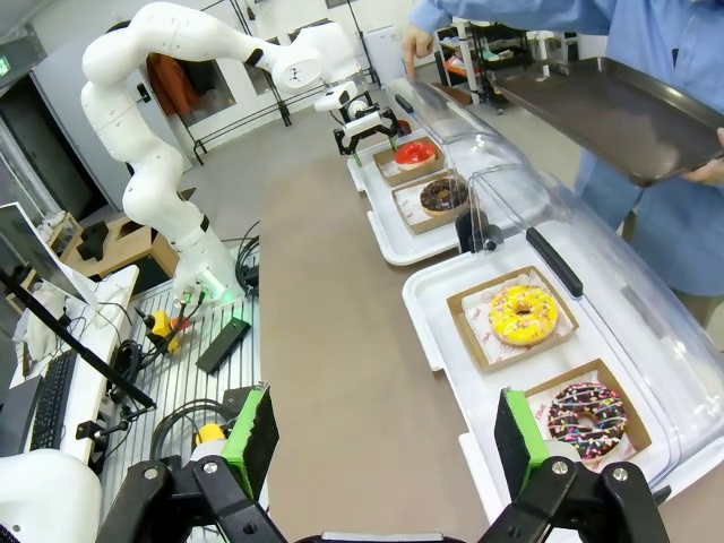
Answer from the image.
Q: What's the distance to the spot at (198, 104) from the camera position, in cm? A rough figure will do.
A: Somewhere near 382 cm.
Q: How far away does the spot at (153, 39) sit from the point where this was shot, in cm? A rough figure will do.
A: Around 61 cm.
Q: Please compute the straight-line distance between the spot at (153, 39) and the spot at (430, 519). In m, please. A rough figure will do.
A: About 0.89 m.
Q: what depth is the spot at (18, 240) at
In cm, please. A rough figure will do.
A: Depth: 83 cm.
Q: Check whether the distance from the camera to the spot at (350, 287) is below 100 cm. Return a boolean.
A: true
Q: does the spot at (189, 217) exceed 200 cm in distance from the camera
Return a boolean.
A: false
